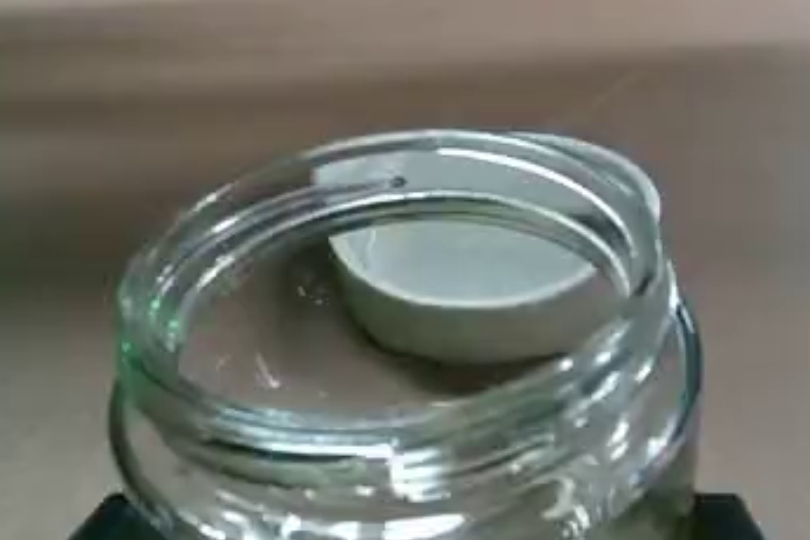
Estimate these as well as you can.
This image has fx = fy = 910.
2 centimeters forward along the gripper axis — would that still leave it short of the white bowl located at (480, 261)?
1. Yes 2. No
1. Yes
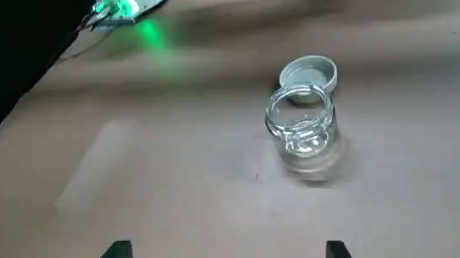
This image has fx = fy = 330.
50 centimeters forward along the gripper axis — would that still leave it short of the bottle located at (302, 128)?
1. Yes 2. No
2. No
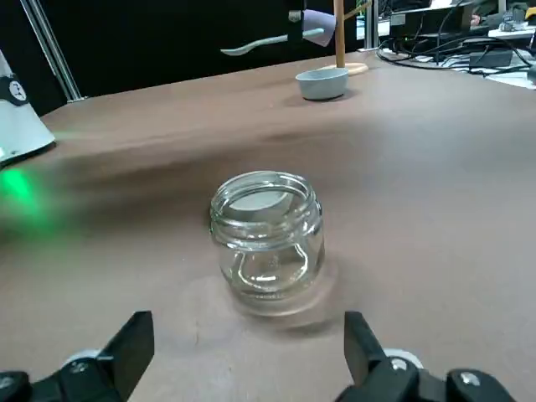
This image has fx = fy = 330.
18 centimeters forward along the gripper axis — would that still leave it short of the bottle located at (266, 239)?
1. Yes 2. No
2. No
